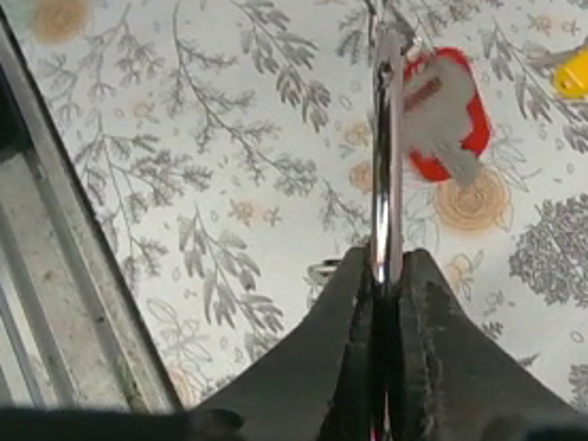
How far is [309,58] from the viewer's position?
49.2 cm

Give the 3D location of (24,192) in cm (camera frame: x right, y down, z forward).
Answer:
(-15.4, -1.7, 50.2)

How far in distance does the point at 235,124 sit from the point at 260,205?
54mm

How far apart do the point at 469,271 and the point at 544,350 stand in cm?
5.4

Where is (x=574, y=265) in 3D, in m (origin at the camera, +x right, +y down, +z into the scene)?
(0.142, 0.023, 0.412)

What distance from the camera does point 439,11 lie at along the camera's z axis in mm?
483

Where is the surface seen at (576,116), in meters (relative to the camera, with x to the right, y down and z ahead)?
(0.155, -0.057, 0.441)

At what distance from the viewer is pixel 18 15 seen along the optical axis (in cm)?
55.3

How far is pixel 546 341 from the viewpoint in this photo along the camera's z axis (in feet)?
1.32

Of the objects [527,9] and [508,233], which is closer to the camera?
[508,233]

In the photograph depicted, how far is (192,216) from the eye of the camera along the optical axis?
0.47 metres

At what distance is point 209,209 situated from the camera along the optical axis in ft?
1.54

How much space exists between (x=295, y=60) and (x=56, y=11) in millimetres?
166

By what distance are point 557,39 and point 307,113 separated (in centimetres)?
14.9

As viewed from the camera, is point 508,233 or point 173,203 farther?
point 173,203

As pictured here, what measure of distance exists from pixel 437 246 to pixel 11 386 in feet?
0.76

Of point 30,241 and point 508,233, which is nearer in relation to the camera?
point 508,233

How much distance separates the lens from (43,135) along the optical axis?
0.51 m

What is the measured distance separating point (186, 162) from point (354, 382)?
1.326ft

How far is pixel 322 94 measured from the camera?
0.48 meters

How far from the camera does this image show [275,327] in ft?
1.44
